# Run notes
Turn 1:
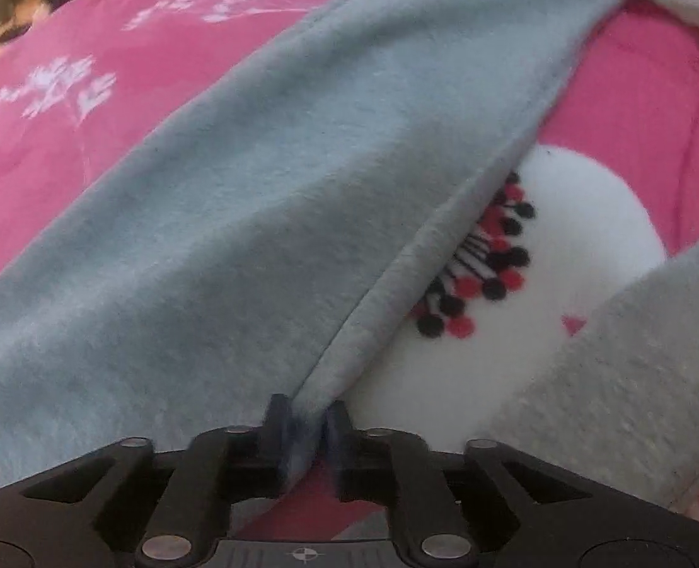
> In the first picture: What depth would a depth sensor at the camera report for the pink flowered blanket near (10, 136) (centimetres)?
Roughly 28.2 centimeters.
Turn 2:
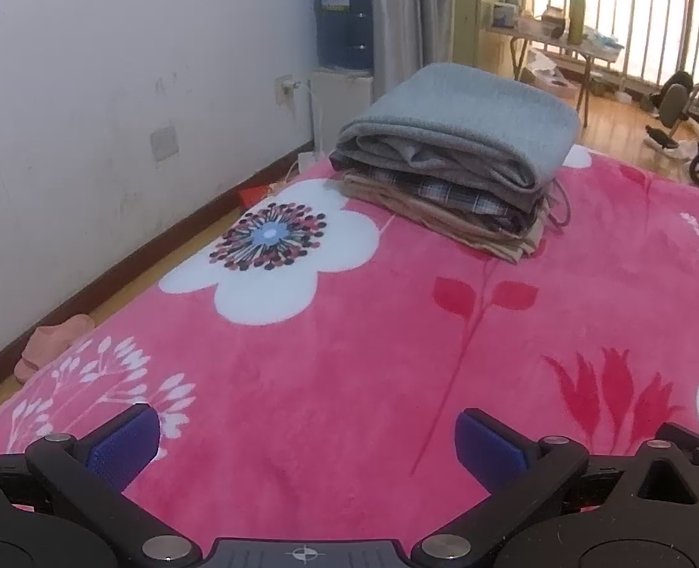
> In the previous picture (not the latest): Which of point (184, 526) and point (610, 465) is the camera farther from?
Point (610, 465).
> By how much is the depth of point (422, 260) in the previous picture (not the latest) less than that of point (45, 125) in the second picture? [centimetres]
66.9 centimeters.
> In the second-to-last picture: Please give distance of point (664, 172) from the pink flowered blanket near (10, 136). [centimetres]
Roughly 44.0 centimeters.
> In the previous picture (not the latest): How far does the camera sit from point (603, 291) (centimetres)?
Roughly 17.6 centimeters.
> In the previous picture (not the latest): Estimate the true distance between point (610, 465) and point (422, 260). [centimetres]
Roughly 9.9 centimeters.
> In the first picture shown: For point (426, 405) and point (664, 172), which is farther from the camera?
Point (664, 172).
